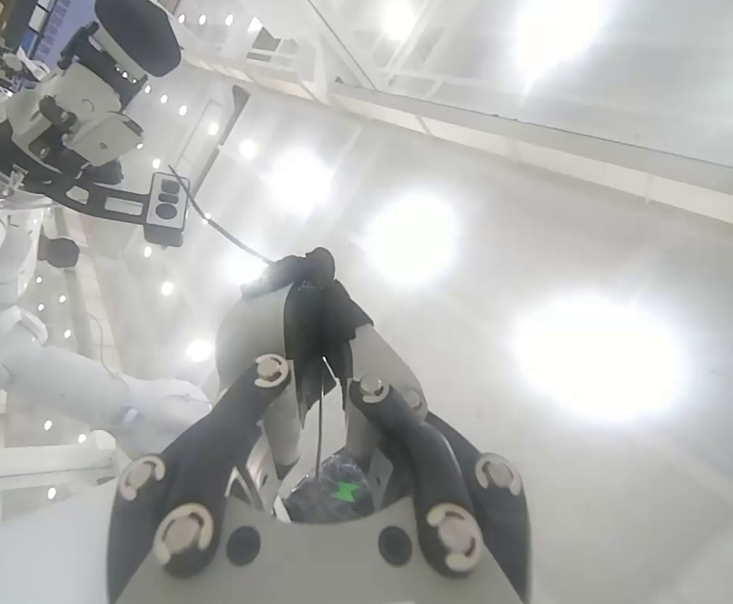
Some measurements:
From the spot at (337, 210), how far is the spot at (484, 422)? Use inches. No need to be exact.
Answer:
123
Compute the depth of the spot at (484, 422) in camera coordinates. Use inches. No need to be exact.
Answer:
142
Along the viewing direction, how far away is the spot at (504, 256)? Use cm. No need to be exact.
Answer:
371
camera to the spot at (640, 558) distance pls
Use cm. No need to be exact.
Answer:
303
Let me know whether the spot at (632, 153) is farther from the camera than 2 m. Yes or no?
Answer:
Yes
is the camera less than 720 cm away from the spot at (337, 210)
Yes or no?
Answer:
Yes
